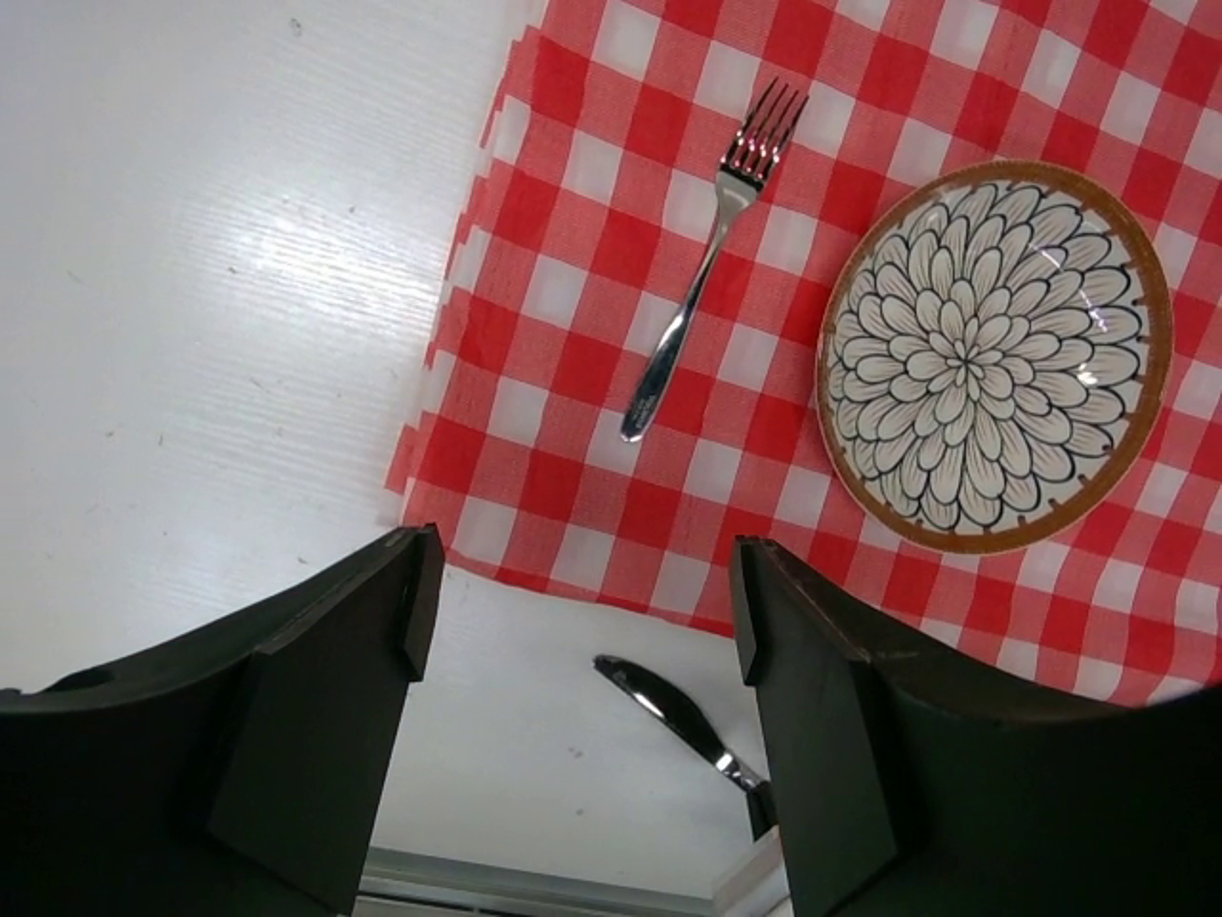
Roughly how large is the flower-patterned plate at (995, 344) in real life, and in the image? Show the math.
True size ≈ 20.4 cm
Edges: (948, 549), (1039, 162)
Size in the image = √((1039 − 948)² + (549 − 162)²) = 398 px
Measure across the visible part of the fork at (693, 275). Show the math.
True size ≈ 18.8 cm
Edges: (622, 422), (786, 87)
Size in the image = √((786 − 622)² + (422 − 87)²) = 373 px
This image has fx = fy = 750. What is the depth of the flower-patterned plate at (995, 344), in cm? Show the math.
Depth = focal length × true size ÷ size in the image = 750 × 20.4 ÷ 398 = 38.4 cm
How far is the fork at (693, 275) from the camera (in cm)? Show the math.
Depth = focal length × true size ÷ size in the image = 750 × 18.8 ÷ 373 = 37.8 cm
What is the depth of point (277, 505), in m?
0.385
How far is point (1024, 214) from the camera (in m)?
0.393
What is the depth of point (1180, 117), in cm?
41.2
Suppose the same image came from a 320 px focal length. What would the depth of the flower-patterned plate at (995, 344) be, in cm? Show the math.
Depth = focal length × true size ÷ size in the image = 320 × 20.4 ÷ 398 = 16.4 cm
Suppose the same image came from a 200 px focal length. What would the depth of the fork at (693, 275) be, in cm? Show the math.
Depth = focal length × true size ÷ size in the image = 200 × 18.8 ÷ 373 = 10.1 cm
